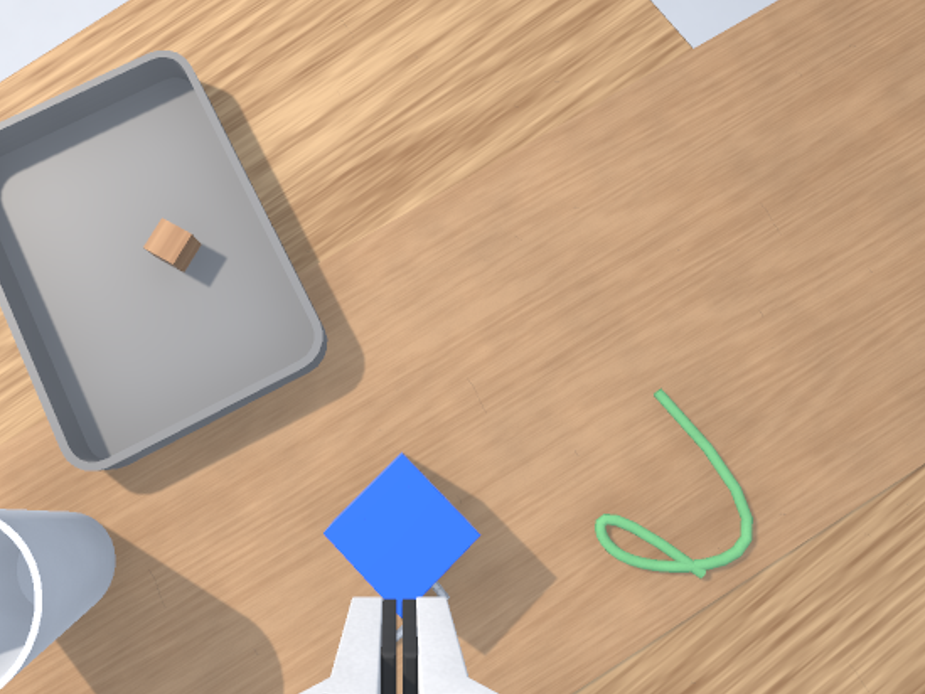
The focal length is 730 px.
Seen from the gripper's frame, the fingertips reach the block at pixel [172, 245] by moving 124 mm to the left, 43 mm up and 280 mm forward.
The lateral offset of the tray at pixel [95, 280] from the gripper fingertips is 174 mm to the left.
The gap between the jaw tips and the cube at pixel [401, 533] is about 220 mm.
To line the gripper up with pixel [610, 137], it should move 126 mm to the right and 103 mm up.
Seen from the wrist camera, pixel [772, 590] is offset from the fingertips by 198 mm to the right.
